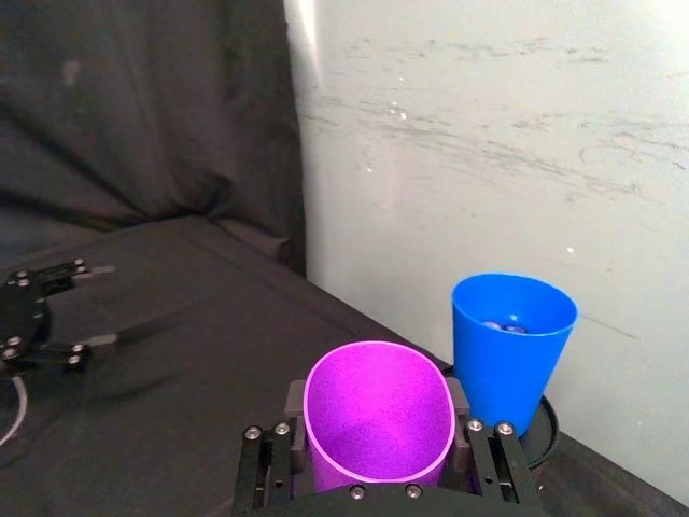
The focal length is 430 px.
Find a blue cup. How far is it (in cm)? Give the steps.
Location: (503, 366)
Edges: (453, 325), (552, 369)
Apparent size = sqrt((552 - 453)^2 + (369 - 325)^2) = 108 px
Physical size ≈ 5.2 cm
Depth = focal length * physical size / apparent size = 430 * 5.2 / 108 = 20.7 cm
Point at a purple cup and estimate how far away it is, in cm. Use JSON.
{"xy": [379, 409], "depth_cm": 17.0}
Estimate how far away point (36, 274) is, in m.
0.358
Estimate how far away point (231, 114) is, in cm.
71.2
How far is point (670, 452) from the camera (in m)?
0.555
